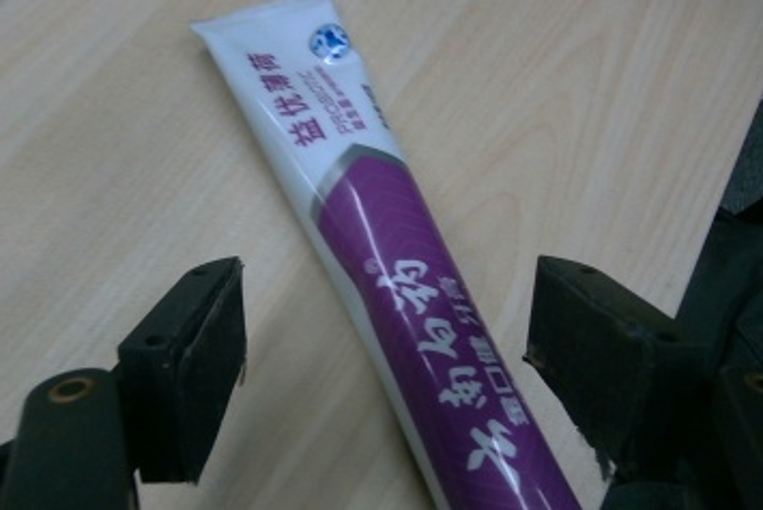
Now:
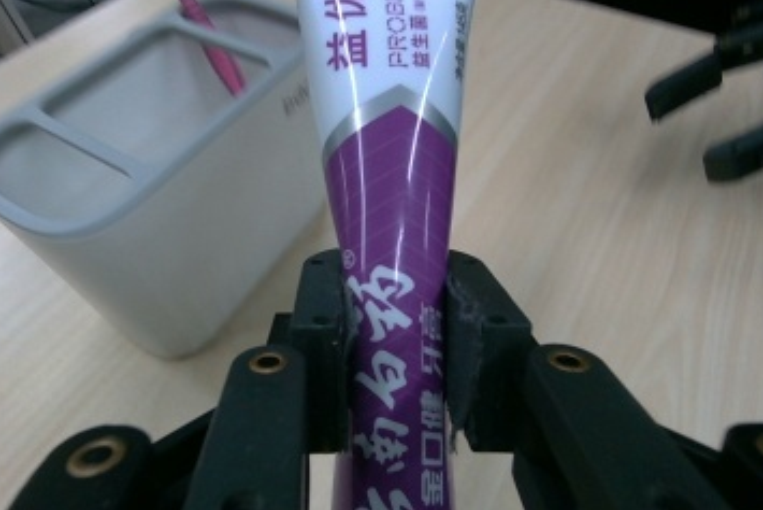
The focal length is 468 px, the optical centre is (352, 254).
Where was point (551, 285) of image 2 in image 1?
out of view
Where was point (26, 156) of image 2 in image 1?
out of view
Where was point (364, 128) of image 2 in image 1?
moved
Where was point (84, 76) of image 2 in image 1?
out of view
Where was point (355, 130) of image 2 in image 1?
moved
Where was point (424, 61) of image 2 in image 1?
moved
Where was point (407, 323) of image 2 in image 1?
moved
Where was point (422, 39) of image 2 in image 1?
moved
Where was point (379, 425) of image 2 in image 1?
moved
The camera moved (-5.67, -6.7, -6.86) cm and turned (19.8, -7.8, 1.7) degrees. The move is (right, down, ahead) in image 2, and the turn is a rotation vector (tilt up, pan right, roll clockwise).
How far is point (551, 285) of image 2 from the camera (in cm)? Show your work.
Match in image 1: out of view, so can't triangulate
Estimated depth ≈ 26.5 cm
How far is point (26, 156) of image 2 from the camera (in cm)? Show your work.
Match in image 1: out of view, so can't triangulate
Estimated depth ≈ 17.8 cm
